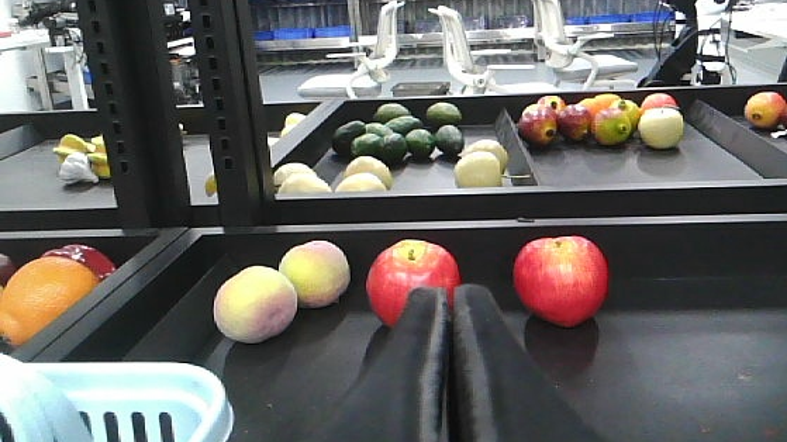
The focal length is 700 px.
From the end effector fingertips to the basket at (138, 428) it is 36.0 centimeters.
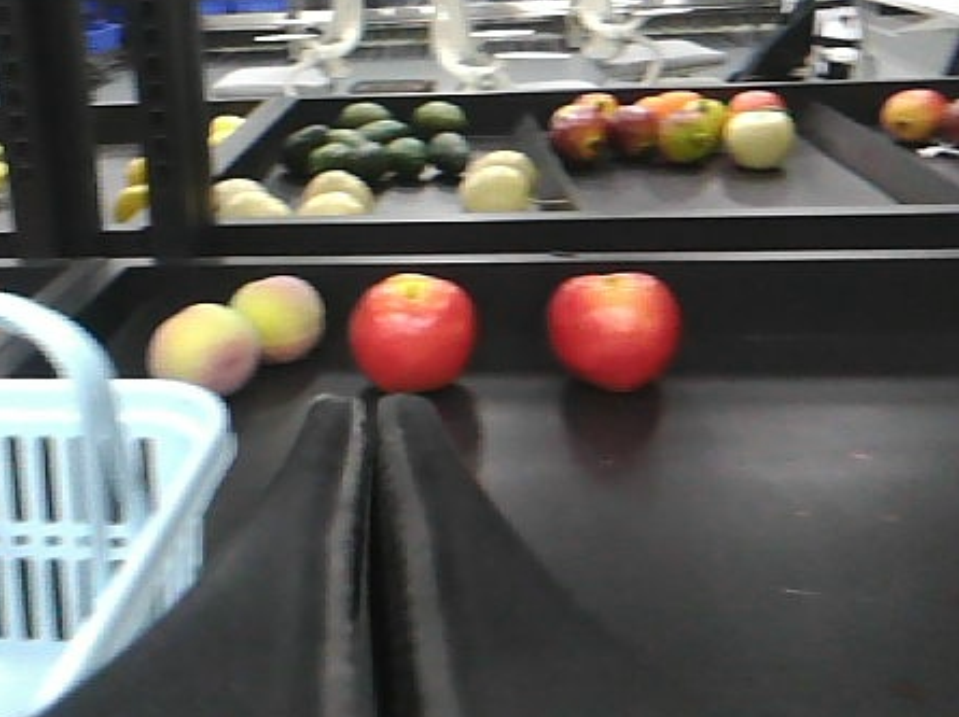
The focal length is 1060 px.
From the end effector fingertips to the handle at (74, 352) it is 25.3 centimeters.
